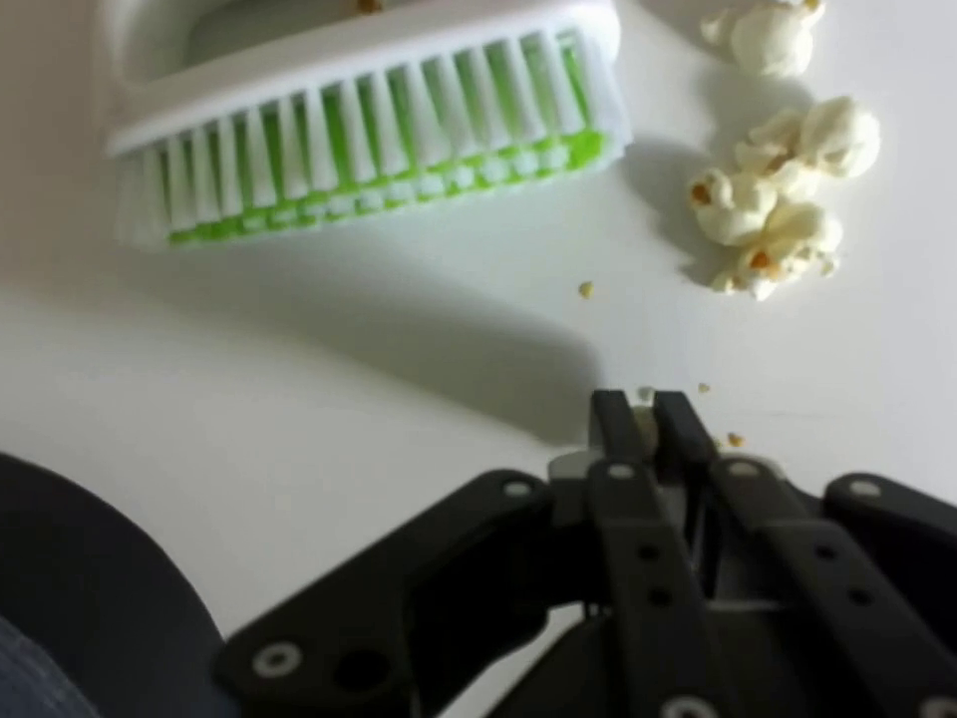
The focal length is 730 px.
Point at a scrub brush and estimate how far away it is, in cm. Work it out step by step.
Position in the image: (439, 101)
Edge pixels: (107, 123), (628, 123)
Apparent size = 628 − 107 = 521 px
Real size ≈ 9.9 cm
Depth = focal length × real size / apparent size = 730 × 9.9 / 521 = 13.9 cm
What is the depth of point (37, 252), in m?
0.175
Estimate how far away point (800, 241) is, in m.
0.158
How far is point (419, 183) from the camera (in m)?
0.141
